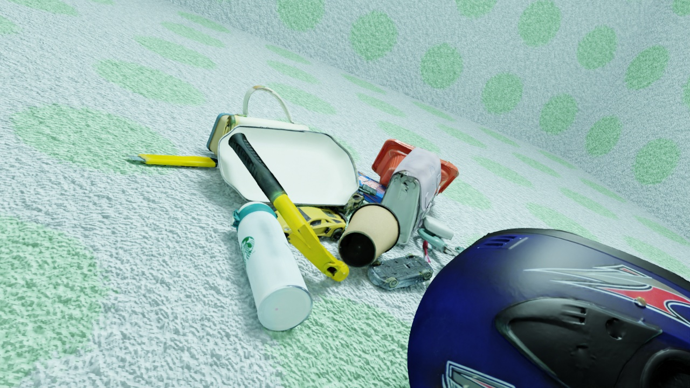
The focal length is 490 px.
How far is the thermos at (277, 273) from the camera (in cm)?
67.0
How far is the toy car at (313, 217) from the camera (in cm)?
84.4
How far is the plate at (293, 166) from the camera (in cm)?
89.3
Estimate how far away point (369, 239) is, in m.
0.77
